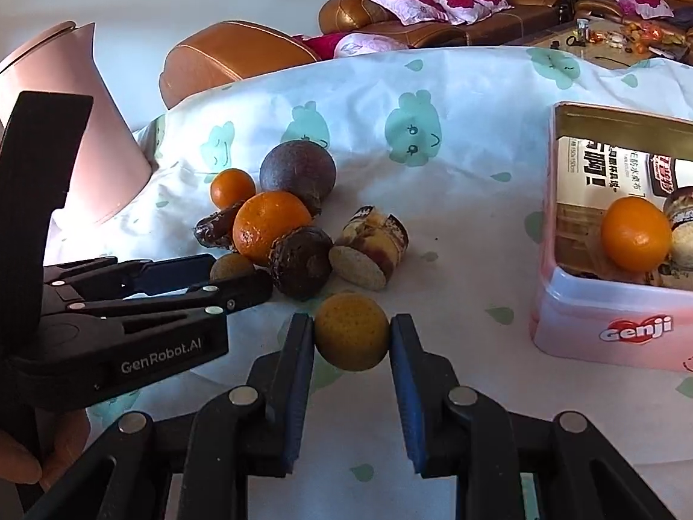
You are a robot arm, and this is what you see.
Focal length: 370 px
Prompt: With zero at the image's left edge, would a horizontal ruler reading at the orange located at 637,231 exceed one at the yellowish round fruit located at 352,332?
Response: Yes

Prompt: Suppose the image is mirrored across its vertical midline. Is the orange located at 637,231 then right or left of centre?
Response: Left

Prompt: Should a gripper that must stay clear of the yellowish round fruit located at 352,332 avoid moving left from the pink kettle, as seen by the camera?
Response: No

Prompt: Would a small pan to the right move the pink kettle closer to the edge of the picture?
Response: Yes

